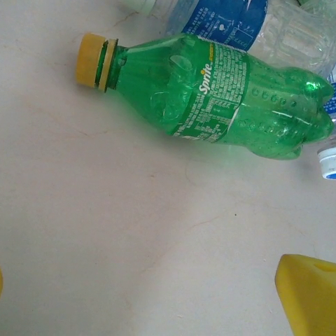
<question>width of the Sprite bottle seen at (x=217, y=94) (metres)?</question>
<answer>0.055 m</answer>
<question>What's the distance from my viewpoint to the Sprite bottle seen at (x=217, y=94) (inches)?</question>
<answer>5.9 in</answer>
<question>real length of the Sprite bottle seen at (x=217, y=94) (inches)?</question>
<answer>6.1 in</answer>
